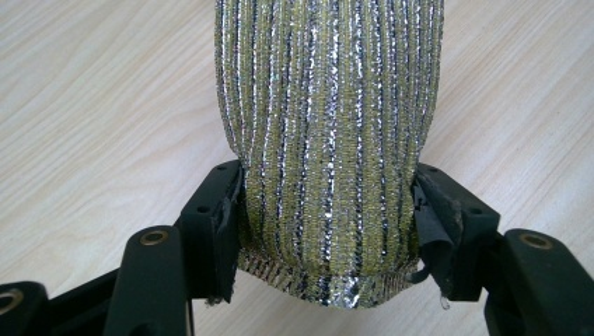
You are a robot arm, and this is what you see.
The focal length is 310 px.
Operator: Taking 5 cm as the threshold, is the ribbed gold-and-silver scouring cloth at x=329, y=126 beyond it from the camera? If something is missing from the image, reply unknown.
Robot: yes
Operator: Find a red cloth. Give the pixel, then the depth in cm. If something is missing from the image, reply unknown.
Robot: unknown
